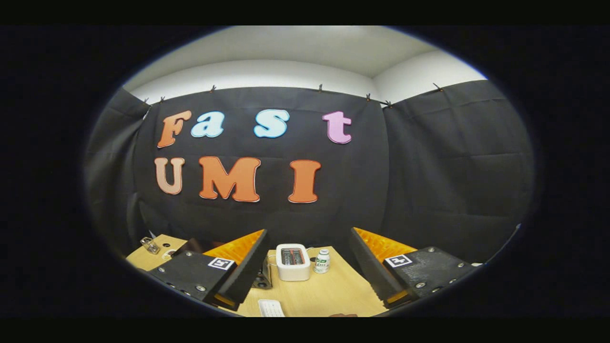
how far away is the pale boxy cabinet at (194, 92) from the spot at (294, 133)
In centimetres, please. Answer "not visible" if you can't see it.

not visible

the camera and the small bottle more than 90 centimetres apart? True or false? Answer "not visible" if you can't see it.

false

